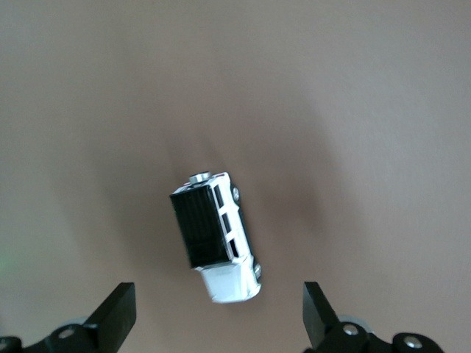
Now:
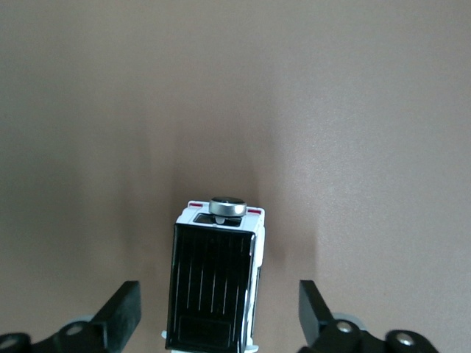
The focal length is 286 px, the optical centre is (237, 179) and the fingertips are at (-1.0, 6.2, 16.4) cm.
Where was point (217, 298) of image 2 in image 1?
[204, 229]
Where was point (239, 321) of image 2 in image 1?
[220, 238]
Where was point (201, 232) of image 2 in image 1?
[182, 195]
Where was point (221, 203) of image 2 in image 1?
[195, 176]
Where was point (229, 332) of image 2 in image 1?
[217, 246]
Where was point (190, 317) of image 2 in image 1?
[195, 244]
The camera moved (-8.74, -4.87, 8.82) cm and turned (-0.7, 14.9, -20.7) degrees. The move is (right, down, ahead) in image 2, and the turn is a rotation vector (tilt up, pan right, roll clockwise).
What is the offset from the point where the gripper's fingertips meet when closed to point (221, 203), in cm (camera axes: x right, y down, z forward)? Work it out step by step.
Match in image 1: (195, 176)
Lens distortion: small
With the camera's turn undone = (195, 176) rotated by (0.7, -14.9, 20.7) degrees = (121, 142)
Disparity in x = 121 - 221 = -100 px
Pixels from centre = 121 - 237 = -116 px
Depth = (focal length × move right - pixels from centre × move ahead) / disparity = (286 × (-8.74) - (-116) × 8.82) / (-100) = (-2499.64 - (-1023.12)) / (-100) = -1476.52 / (-100) = 14.8 cm
Right of the camera = (x - centre x) × depth / focal length = (221 - 237) × 14.8 / 286 = -0.8 cm
Down from the camera = (y - centre y) × depth / focal length = (203 - 179) × 14.8 / 286 = 1.2 cm
From the fingertips = (right, down, depth) - fingertips = (-0.8, 1.2, 14.8) - (-1.0, 6.2, 16.4) = (0.2, -5.0, -1.6) cm
Between the fingers? no
